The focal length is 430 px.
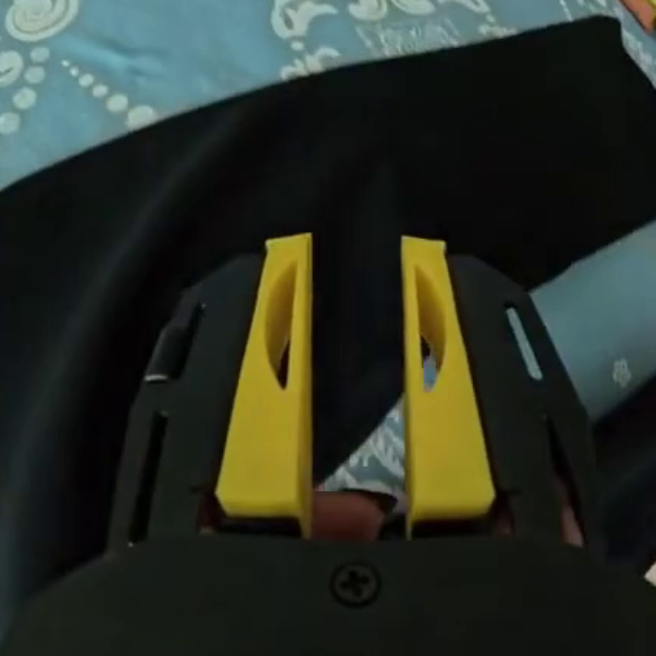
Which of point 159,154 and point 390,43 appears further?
point 390,43

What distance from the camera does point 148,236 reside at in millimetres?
270

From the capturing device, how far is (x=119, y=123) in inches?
11.27

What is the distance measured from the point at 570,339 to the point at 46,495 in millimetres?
419

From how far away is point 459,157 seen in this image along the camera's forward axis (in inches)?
13.73

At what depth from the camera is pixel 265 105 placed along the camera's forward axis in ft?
1.008

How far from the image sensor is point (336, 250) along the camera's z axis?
0.308 metres

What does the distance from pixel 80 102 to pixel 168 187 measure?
0.115 m

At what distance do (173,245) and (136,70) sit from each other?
16.1 centimetres

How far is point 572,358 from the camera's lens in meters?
0.353

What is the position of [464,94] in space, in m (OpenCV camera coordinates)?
(0.131, -0.221, 0.362)

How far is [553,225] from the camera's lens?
366mm

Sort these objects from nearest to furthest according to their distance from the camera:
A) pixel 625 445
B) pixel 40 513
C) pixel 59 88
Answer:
1. pixel 40 513
2. pixel 59 88
3. pixel 625 445

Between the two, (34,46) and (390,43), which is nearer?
(34,46)

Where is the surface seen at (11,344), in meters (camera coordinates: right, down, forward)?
(-0.202, 0.018, 0.237)

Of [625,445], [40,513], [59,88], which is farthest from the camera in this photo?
[625,445]

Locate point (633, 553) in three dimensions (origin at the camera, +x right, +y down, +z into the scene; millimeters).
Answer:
(292, 236, 335)

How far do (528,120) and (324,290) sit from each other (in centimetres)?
28.6

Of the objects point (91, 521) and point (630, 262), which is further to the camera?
point (630, 262)

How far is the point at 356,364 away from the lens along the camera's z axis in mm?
301

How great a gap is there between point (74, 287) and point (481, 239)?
31.0 centimetres

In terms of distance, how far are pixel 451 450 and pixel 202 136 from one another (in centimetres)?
29.5

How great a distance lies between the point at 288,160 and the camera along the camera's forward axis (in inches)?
12.21
